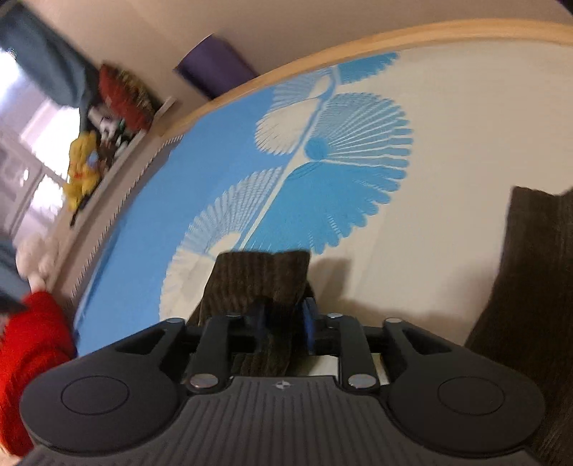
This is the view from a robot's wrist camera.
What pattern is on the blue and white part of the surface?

Fan-like shapes made of radiating lines

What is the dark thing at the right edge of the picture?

It is a piece of dark fabric, possibly a garment.

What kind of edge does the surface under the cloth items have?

A curved, light wood-coloured edge

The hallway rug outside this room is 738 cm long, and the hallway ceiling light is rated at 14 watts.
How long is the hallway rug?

The hallway rug is 738 cm long.

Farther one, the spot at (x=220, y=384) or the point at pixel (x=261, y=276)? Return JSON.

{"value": "point at pixel (x=261, y=276)"}

